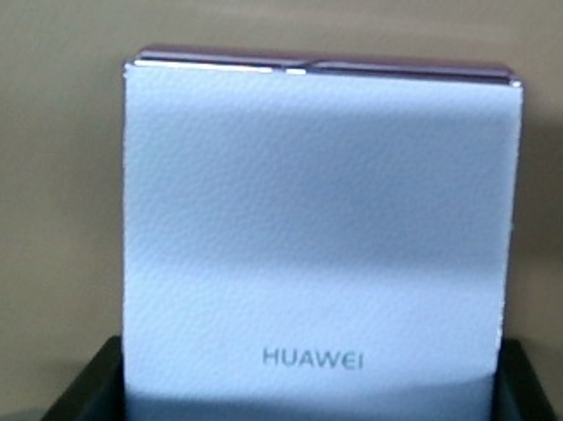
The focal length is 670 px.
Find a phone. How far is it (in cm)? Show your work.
Location: (320, 202)
Opposite edges: (125, 260), (504, 277)
Span in pixels = sqrt((504 - 125)^2 + (277 - 260)^2) = 379 px
Actual span ≈ 7.5 cm
Depth = focal length * actual span / span in pixels = 670 * 7.5 / 379 = 13.3 cm
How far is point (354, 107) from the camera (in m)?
0.126
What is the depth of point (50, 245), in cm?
15.1
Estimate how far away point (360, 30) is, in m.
0.143
